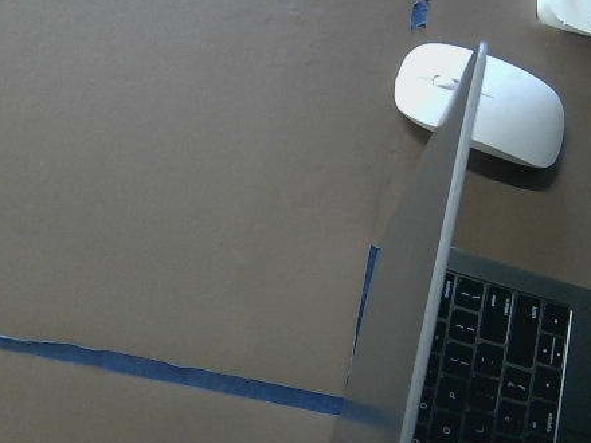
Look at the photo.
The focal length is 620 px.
Quick one: depth of the surface at (533, 415)?
A: 21.2 cm
B: 33.5 cm
C: 13.4 cm
D: 52.9 cm
B
Judging by depth only, is the surface at (558, 253) nearer to the viewer than the surface at (104, 305)?
A: Yes
B: No
B
If I'm looking through this camera, how far away is the surface at (317, 395)?
A: 33.4 cm
B: 17.2 cm
A
distance the surface at (40, 269) and the surface at (271, 35)
A: 5.4 cm
B: 2.9 cm
C: 10.0 cm
D: 18.5 cm
D
Let me know the depth of the surface at (89, 223).
A: 33.3 cm
B: 71.3 cm
A
For the surface at (271, 35) and the surface at (40, 269), whose distance to the camera is larger?
A: the surface at (271, 35)
B: the surface at (40, 269)
A
